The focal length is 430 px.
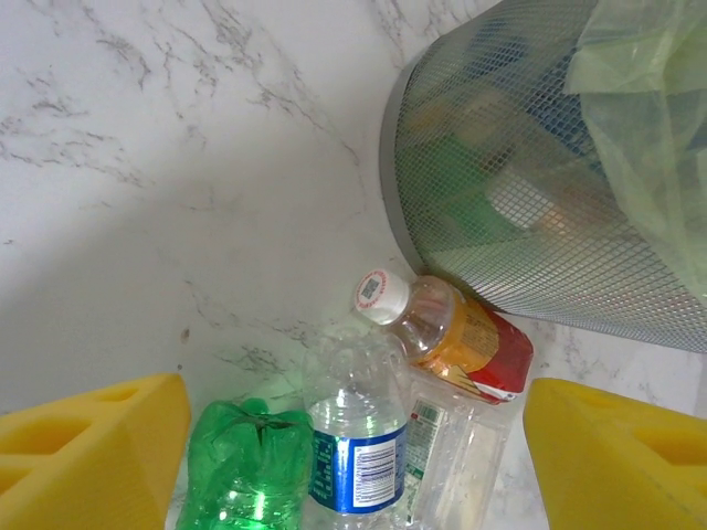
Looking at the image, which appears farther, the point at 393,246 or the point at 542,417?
the point at 393,246

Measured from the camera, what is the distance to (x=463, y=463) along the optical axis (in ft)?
1.137

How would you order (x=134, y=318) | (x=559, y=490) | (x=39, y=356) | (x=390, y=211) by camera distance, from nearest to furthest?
(x=559, y=490) < (x=39, y=356) < (x=134, y=318) < (x=390, y=211)

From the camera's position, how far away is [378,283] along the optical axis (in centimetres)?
25.1

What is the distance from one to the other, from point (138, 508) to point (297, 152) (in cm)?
21.0

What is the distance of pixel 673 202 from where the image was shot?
0.466 feet

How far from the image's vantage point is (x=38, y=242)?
0.184 m

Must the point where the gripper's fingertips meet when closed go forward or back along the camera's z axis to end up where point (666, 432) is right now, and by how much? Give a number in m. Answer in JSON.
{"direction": "back", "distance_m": 0.026}

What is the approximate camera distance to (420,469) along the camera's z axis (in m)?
0.264

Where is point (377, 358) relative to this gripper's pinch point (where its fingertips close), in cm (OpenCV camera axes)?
(1.3, 2.2, 14.2)

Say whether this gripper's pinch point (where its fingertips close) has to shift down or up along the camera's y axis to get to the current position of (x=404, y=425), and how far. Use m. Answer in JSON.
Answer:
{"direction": "down", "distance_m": 0.059}

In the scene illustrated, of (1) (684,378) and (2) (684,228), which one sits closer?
(2) (684,228)

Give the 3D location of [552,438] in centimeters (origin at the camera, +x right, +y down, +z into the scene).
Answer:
(3.9, 3.4, 8.2)

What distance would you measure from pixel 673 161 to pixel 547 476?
0.112 meters

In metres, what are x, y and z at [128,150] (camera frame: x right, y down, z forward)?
(-0.106, -0.053, 0.204)

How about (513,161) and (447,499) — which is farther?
(447,499)

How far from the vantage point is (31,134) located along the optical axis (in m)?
0.182

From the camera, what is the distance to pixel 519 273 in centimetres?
23.1

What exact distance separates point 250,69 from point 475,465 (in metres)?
0.339

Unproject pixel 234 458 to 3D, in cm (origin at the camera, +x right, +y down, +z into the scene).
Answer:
(-5.1, 8.5, 18.6)

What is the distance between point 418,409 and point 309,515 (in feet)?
0.303

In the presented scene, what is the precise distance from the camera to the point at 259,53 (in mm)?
241

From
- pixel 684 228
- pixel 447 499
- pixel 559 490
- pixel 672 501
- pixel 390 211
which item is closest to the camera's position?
pixel 672 501

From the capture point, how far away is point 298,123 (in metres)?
0.256

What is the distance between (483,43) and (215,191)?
0.165 meters

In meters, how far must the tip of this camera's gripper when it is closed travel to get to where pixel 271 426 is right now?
0.119

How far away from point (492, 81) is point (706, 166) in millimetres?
114
